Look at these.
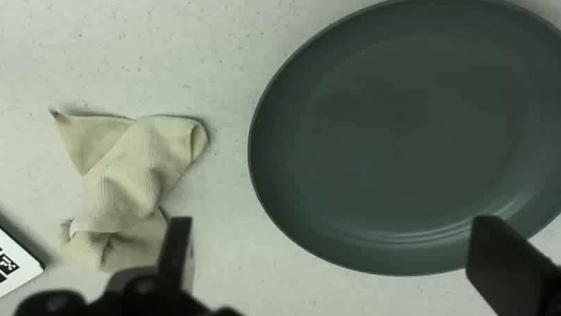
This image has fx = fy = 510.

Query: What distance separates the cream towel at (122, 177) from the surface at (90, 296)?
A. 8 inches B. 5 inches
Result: A
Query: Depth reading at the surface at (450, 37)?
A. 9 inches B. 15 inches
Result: B
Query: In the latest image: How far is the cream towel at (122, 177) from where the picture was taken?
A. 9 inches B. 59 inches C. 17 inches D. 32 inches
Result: C
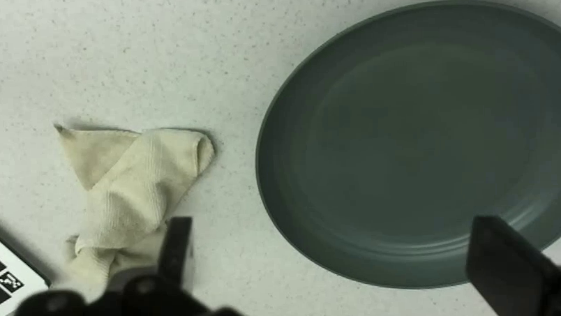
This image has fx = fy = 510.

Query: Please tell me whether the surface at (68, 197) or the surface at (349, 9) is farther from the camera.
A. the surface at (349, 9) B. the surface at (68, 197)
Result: B
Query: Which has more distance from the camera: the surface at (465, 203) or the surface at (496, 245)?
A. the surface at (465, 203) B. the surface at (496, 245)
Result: A
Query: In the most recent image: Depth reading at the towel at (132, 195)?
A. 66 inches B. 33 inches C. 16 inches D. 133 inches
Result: C
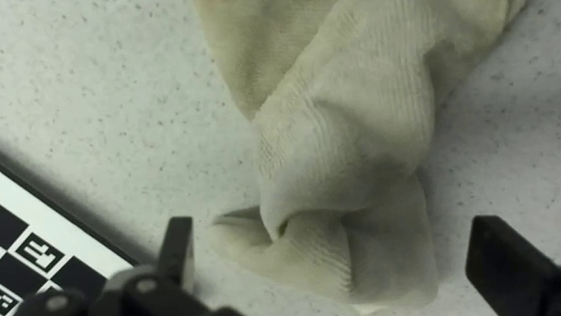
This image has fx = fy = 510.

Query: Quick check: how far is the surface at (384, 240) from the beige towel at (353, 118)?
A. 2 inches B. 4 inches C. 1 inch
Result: A
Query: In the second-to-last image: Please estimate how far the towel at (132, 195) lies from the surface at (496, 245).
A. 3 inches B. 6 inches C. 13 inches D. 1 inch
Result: C
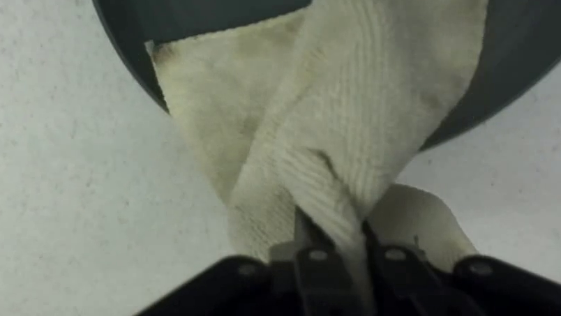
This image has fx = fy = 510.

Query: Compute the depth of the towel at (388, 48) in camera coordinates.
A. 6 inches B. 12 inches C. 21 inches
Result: A
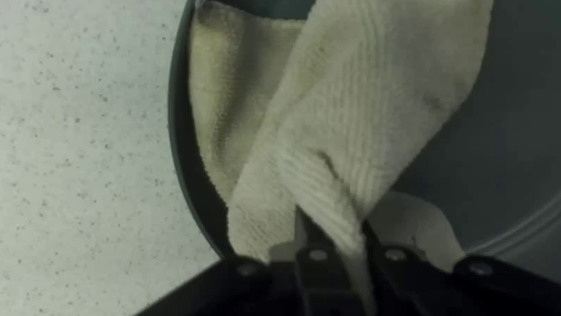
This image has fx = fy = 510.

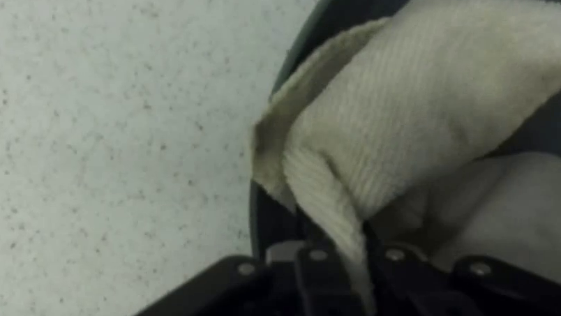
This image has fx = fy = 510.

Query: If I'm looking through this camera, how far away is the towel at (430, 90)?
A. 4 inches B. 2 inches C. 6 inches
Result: C
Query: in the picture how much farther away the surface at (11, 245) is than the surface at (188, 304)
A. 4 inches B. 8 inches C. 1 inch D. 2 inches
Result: A
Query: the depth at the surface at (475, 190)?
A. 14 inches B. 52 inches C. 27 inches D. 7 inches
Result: D
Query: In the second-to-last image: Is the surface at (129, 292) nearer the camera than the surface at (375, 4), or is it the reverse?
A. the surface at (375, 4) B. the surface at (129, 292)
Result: A
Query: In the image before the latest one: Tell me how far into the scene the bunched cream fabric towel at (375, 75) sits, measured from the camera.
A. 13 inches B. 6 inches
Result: B
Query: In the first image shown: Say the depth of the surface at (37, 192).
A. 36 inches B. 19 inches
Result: B
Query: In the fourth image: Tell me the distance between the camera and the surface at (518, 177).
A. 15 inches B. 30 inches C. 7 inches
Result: A
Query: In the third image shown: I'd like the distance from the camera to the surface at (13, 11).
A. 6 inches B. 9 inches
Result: B
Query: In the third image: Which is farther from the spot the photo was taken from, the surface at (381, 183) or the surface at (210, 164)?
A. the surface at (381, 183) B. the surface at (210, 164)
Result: B
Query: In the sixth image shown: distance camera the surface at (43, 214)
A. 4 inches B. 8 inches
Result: B
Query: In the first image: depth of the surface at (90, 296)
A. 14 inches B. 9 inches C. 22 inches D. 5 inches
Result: C
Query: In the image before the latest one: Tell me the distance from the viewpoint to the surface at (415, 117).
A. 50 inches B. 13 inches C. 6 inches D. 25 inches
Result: C
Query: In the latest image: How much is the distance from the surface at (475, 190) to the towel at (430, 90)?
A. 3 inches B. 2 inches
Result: B
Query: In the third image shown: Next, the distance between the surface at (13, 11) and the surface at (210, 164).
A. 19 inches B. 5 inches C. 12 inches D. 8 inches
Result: B
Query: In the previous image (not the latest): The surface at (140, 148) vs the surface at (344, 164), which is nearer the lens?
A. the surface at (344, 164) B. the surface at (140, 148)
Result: A
